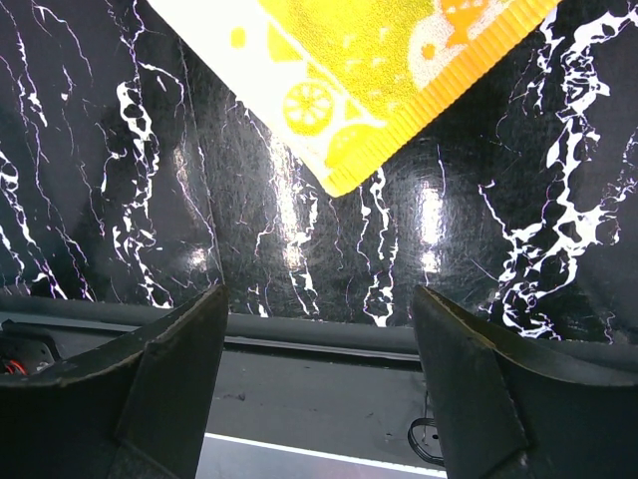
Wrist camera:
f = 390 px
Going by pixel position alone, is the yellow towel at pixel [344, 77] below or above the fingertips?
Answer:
above
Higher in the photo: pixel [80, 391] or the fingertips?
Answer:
the fingertips
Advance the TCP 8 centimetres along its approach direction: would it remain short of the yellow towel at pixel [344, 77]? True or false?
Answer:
true
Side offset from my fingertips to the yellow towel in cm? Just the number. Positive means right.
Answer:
+1.6
